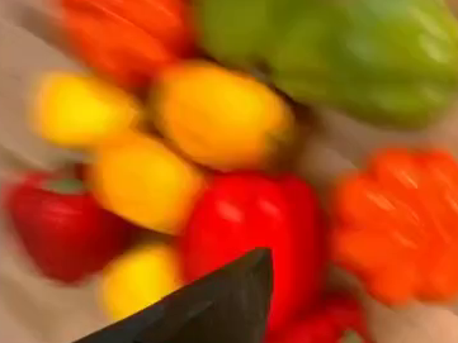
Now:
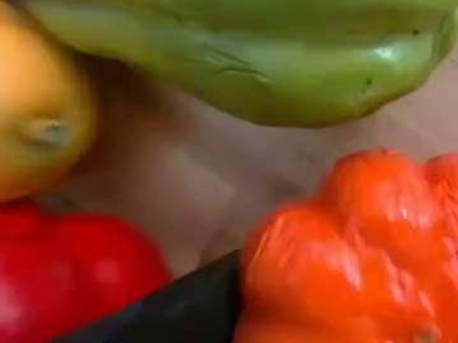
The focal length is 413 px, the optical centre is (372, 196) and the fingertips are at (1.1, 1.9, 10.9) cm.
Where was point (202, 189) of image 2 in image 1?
[338, 165]
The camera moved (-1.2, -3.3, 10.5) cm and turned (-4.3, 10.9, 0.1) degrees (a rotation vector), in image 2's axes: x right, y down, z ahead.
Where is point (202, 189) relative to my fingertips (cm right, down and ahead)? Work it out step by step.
Match in image 1: (338, 165)
Lens distortion: small
With the camera's turn undone = (338, 165) rotated by (4.3, -10.9, -0.1) degrees = (256, 132)
Disparity in y = 132 - 189 = -57 px
Pixels from centre = 132 - 196 = -64 px
Depth = (focal length * move down - pixels from centre * move ahead) / disparity = (413 * (-3.3) - (-64) * 10.5) / (-57) = (-1362.9 - (-672)) / (-57) = -690.9 / (-57) = 12.1 cm
Right of the camera = (x - centre x) * depth / focal length = (202 - 372) * 12.1 / 413 = -5.0 cm
Down from the camera = (y - centre y) * depth / focal length = (189 - 196) * 12.1 / 413 = -0.2 cm
Offset = (right, down, depth) - fingertips = (-5.0, -0.2, 12.1) - (1.1, 1.9, 10.9) = (-6.1, -2.1, 1.2) cm
Would the fingertips close on that exact spot? no
